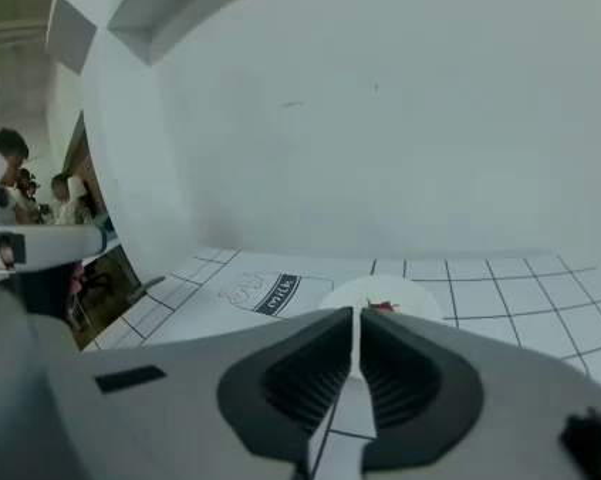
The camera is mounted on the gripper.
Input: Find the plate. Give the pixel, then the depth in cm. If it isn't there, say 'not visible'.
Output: (417, 297), 24.5 centimetres
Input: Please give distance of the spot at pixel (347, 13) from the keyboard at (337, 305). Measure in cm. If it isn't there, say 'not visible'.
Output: not visible
